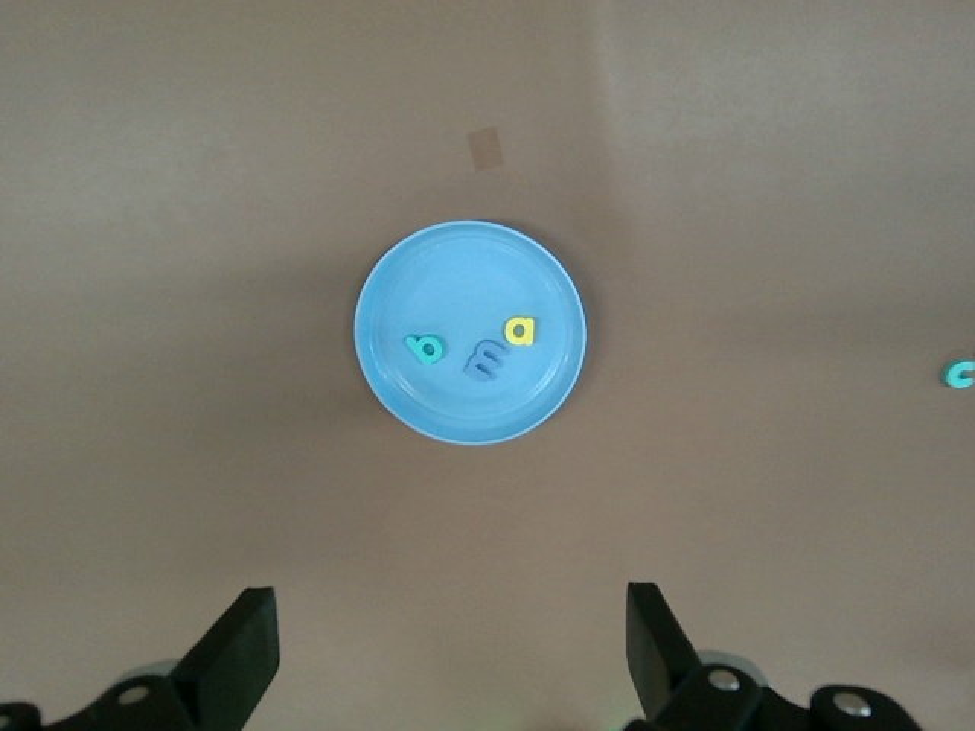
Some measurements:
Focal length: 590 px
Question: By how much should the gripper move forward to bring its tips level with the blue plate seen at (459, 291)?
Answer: around 35.9 cm

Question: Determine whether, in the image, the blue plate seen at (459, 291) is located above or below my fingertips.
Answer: above

